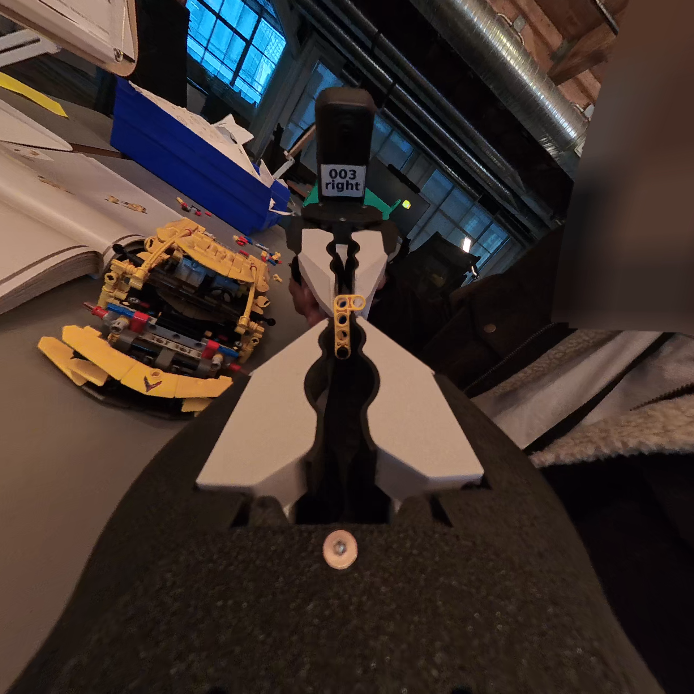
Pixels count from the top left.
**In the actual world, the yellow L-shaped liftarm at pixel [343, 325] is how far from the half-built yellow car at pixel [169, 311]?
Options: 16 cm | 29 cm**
16 cm

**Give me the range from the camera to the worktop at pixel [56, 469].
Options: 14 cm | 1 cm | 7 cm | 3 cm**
14 cm

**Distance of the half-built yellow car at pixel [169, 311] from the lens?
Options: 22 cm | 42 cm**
22 cm

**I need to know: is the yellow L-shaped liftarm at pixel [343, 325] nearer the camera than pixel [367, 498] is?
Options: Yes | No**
Yes

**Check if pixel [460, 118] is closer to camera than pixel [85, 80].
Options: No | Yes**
No

